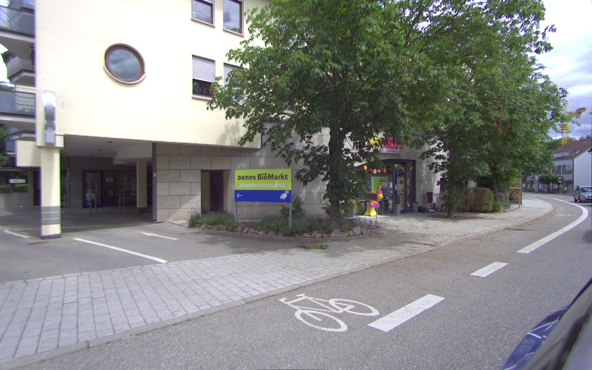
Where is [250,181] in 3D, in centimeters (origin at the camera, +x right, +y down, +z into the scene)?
(-133, 0, 990)

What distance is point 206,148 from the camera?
40.6 feet

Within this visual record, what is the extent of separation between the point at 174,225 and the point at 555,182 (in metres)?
91.4

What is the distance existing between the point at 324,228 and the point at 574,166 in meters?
78.3

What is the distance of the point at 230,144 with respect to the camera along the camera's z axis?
39.9 ft

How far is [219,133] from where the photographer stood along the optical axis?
11888 millimetres

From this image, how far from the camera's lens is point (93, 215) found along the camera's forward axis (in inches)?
581

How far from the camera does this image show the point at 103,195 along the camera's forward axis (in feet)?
64.1

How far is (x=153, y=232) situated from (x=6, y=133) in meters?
12.1

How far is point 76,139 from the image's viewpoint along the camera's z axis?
36.4 feet

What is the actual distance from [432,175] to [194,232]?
14515 mm

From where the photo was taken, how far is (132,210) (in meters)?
17.0

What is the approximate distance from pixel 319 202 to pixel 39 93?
1049 cm

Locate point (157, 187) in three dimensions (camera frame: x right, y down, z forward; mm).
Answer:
(-5251, 210, 11931)

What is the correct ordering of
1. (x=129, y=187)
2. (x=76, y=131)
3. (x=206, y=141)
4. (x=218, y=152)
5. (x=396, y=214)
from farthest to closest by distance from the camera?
1. (x=129, y=187)
2. (x=396, y=214)
3. (x=218, y=152)
4. (x=206, y=141)
5. (x=76, y=131)

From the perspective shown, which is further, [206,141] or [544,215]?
[544,215]

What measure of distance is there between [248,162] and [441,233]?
7.71m

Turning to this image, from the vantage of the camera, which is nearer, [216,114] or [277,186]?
[277,186]

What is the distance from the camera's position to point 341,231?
9.42 metres

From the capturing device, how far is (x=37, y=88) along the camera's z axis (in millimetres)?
8502

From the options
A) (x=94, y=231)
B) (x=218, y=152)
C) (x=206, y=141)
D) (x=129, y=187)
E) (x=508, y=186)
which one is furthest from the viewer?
(x=508, y=186)

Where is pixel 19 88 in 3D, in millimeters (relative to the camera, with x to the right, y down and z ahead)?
(-9473, -3134, 10657)

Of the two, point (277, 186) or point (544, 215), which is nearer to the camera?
point (277, 186)
